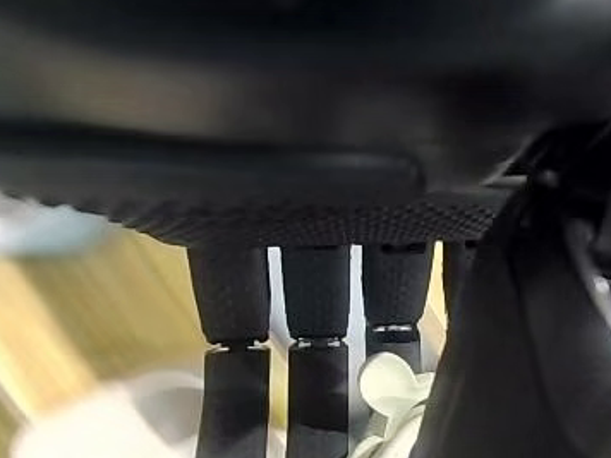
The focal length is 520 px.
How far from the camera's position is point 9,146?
0.062m

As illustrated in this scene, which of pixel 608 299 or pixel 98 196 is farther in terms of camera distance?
pixel 98 196

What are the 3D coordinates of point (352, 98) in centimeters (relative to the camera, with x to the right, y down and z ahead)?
(0.5, -1.2, 5.1)

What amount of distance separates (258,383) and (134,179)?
9.6cm

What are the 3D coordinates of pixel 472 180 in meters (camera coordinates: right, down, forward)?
(0.020, -0.006, 0.062)

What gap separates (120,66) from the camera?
0.170 ft

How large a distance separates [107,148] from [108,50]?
0.041 ft

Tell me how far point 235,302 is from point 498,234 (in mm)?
93

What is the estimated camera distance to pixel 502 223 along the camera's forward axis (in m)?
0.061

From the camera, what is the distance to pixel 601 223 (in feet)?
0.167

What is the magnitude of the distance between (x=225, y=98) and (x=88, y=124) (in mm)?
15

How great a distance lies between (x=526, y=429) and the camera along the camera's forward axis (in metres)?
0.048

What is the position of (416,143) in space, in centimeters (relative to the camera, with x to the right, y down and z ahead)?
(1.1, -0.9, 5.4)

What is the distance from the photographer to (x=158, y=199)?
0.226 feet

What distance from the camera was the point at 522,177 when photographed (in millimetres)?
62

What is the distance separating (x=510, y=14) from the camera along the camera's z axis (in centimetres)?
4.4

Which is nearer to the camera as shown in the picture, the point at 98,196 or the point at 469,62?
the point at 469,62

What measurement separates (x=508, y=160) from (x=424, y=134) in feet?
0.037

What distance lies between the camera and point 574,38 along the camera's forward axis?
0.044m

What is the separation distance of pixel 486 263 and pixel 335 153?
0.86 inches
